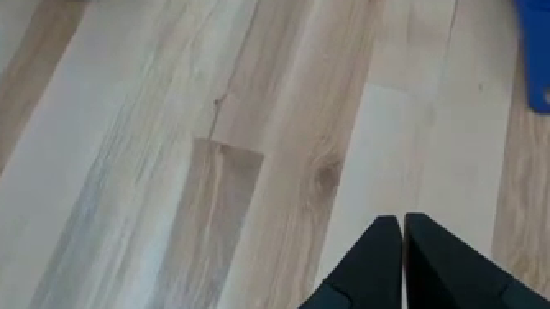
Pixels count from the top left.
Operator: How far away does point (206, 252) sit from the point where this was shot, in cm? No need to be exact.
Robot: About 28 cm
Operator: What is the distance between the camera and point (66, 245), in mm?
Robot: About 285 mm
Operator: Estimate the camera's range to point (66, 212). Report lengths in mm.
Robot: About 292 mm
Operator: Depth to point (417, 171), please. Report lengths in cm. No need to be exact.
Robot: About 29 cm
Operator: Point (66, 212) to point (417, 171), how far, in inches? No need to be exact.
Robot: About 7 in
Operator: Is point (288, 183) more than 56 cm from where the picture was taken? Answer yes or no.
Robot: No
